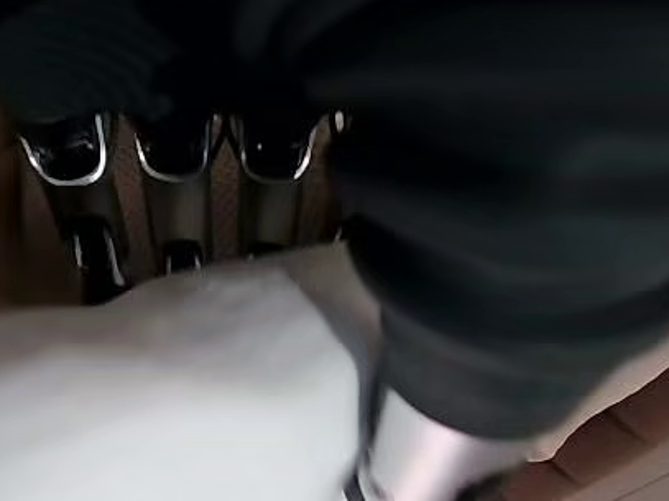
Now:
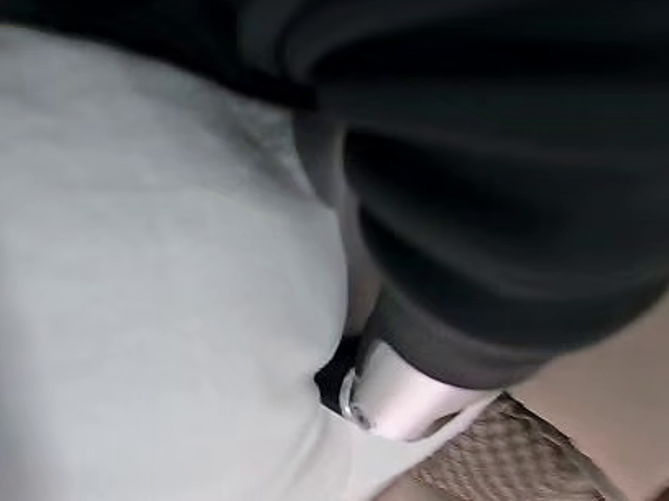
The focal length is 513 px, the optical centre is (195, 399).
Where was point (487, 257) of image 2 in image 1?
on the gripper
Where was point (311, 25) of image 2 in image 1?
on the gripper
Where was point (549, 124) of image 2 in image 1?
on the gripper
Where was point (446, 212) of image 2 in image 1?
on the gripper
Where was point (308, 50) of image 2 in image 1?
on the gripper
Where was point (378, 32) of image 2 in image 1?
on the gripper
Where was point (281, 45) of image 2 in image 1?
on the gripper
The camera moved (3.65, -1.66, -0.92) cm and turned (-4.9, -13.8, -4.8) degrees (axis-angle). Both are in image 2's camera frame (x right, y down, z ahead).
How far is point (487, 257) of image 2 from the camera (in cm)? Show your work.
In image 1: it moves with the camera, so can't triangulate
Estimated depth ≈ 6.9 cm
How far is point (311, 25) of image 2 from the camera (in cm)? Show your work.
In image 1: it moves with the camera, so can't triangulate
Estimated depth ≈ 6.0 cm
